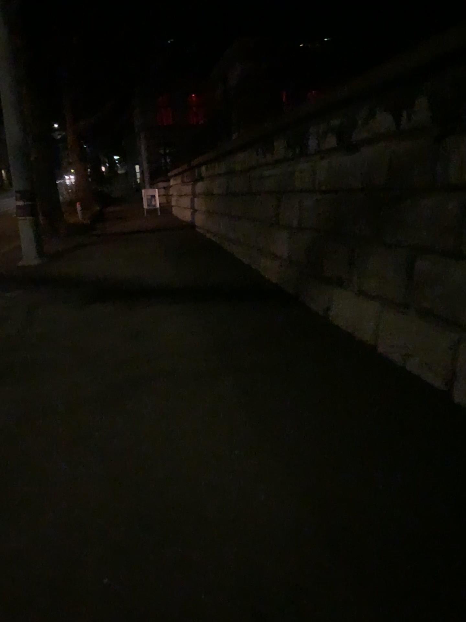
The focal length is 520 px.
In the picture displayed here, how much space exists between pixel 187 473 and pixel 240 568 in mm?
789

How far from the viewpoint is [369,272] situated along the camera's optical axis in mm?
4695

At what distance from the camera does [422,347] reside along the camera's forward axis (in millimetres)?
3840

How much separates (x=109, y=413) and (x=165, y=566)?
1.67 m

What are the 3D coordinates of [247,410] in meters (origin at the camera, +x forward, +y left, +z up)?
(3.52, -0.11, -0.72)

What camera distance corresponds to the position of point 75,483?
2.78 metres

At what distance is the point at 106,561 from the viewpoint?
2.17m

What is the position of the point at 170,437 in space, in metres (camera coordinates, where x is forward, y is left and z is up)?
(3.23, 0.39, -0.83)

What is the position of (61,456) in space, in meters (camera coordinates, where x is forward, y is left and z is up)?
(3.09, 1.02, -0.91)

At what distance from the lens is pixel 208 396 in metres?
3.82

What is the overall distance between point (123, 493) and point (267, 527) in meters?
0.79

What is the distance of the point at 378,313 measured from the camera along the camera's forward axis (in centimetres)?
450

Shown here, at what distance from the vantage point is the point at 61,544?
231cm

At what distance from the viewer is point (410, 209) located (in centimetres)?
401

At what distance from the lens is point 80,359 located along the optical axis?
482 cm
